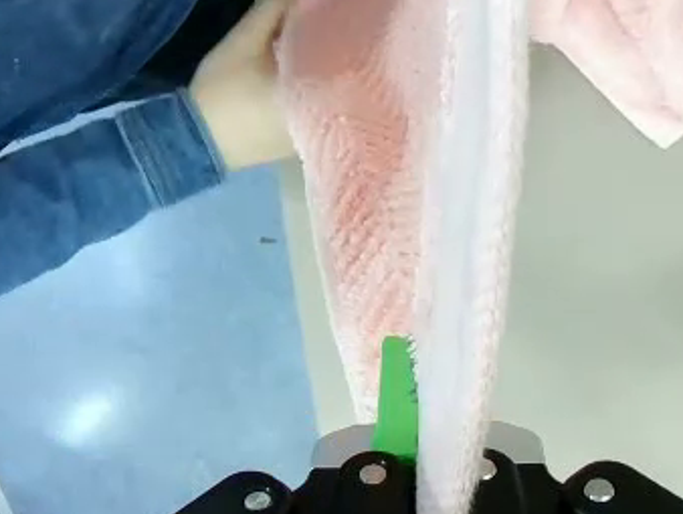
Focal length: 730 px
* **camera range to point [251, 221] (m):** 1.82
* **depth at point [253, 237] (m):** 1.83
* **point [27, 383] camera depth (m):** 2.75
* **point [251, 221] → point [81, 460] length (m):** 1.56
* **point-to-point distance point [261, 399]–point [27, 383] (m):** 1.24
* **nearer the camera, point [261, 399] or point [661, 29]:** point [661, 29]
